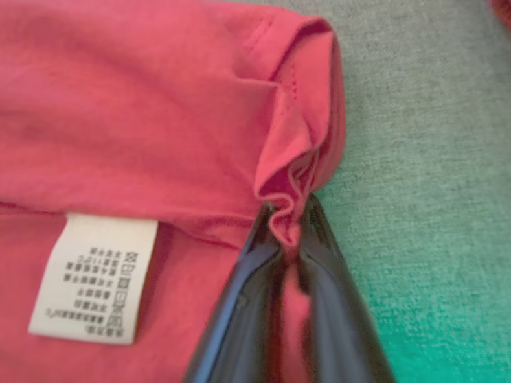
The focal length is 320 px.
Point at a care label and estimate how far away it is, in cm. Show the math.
Pixel: (94, 277)
Edge pixels: (80, 340), (105, 216)
Apparent size = sqrt((105 - 80)**2 + (340 - 216)**2) = 126 px
Physical size ~ 3.4 cm
Depth = focal length * physical size / apparent size = 320 * 3.4 / 126 = 8.6 cm
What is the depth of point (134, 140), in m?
0.10
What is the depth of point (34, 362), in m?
0.09
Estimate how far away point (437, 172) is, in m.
0.10
